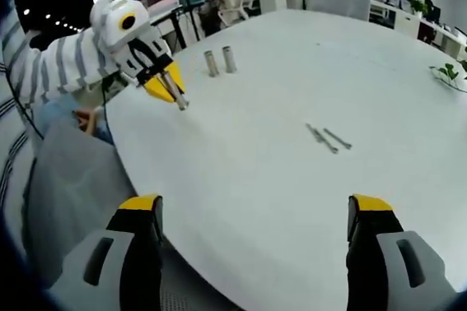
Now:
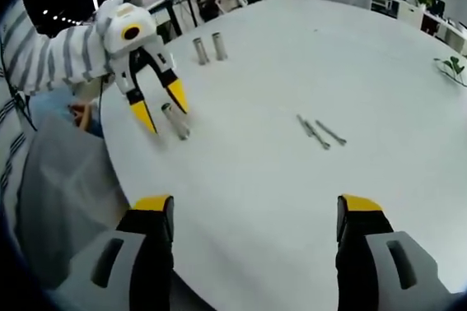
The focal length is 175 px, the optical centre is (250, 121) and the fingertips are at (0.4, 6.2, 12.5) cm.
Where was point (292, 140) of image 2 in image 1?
[301, 146]
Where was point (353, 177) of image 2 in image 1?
[359, 178]
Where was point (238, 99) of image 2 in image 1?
[249, 110]
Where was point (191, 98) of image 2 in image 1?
[201, 108]
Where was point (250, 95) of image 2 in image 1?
[261, 105]
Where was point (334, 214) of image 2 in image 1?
[345, 214]
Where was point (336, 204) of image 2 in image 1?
[347, 204]
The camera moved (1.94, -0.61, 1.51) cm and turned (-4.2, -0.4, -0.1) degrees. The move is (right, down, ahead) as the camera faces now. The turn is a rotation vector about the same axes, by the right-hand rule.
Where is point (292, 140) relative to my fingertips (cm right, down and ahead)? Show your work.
Match in image 1: (301, 146)
Lens distortion: too large to triangulate
Depth by eye ≈ 21.6 cm
Right of the camera = (x − centre x) × depth / focal length = (292 − 250) × 21.6 / 175 = 5.2 cm
Down from the camera = (y − centre y) × depth / focal length = (140 − 121) × 21.6 / 175 = 2.3 cm
From the fingertips = (right, down, depth) − fingertips = (5.2, 2.3, 21.6) − (0.4, 6.2, 12.5) = (4.8, -3.9, 9.1) cm
Between the fingers? no
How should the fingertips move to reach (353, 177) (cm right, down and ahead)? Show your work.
Match in image 1: (359, 178)
Lens distortion: too large to triangulate
Depth by eye ≈ 16.7 cm
Right of the camera ≈ 11.8 cm
Down from the camera ≈ 6.4 cm
From the fingertips = (right, down, depth) − fingertips = (11.8, 6.4, 16.7) − (0.4, 6.2, 12.5) = (11.4, 0.2, 4.2) cm
Between the fingers? no
